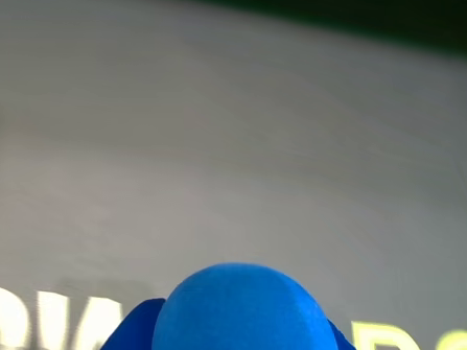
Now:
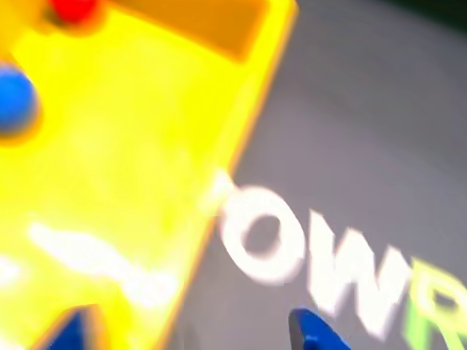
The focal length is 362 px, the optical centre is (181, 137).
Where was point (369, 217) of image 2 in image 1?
[151, 271]
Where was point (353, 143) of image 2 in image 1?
[128, 182]
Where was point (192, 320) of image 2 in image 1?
out of view
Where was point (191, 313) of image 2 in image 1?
out of view
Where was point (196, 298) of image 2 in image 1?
out of view
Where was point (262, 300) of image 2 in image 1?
out of view
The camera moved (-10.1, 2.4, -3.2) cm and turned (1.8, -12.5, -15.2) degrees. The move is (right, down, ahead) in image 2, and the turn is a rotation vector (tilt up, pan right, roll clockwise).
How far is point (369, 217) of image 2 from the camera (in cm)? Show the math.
Same point in image 1: (151, 271)
Lens distortion: small
Corrected for the turn = (151, 271) rotated by (-1.8, 12.5, 15.2) degrees = (193, 281)
Shift in x = 193 - 369 = -176 px
Pixels from centre = 193 - 181 = 12 px
Depth = (focal length * move right - pixels from centre * move ahead) / shift = (362 * (-10.1) - 12 * (-3.2)) / (-176) = (-3656.2 - (-38.4)) / (-176) = -3617.8 / (-176) = 20.6 cm
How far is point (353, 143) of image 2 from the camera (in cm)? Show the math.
Same point in image 1: (128, 182)
Lens distortion: small
Corrected for the turn = (128, 182) rotated by (-1.8, 12.5, 15.2) degrees = (195, 188)
Shift in x = 195 - 353 = -158 px
Pixels from centre = 195 - 181 = 14 px
Depth = (focal length * move right - pixels from centre * move ahead) / shift = (362 * (-10.1) - 14 * (-3.2)) / (-158) = (-3656.2 - (-44.8)) / (-158) = -3611.4 / (-158) = 22.9 cm
